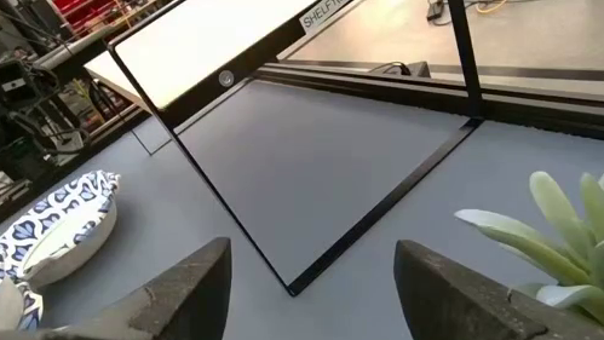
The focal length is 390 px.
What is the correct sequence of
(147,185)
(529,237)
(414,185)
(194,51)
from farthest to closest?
(147,185) → (414,185) → (194,51) → (529,237)

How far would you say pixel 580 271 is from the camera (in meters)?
0.114

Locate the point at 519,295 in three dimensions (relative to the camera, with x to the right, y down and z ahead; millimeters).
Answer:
(39, 23, 72)

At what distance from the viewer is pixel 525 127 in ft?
0.992

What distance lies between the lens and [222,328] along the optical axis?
0.094 meters

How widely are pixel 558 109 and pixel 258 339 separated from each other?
0.842 feet

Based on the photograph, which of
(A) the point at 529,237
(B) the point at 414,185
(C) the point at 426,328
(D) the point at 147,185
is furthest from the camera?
(D) the point at 147,185

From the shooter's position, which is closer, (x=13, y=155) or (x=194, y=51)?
(x=194, y=51)

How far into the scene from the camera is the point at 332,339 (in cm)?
22.8

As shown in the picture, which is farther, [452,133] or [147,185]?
[147,185]

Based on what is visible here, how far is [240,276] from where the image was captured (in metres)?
0.302

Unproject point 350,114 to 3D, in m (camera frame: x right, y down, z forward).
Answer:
(0.052, -0.060, 0.434)

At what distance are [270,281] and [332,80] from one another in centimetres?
29.4

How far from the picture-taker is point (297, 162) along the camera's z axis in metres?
0.403

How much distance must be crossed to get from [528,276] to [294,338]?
0.136m

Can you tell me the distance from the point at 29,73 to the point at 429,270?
0.655m

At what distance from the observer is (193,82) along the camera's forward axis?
7.47 inches

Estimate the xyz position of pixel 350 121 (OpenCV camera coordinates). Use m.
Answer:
(0.050, -0.051, 0.422)

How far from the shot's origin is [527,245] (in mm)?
118

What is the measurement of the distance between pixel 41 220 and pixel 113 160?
191 millimetres

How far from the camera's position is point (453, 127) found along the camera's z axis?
33.8cm

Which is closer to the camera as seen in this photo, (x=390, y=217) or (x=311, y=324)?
(x=311, y=324)

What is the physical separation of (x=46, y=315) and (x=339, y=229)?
316 mm
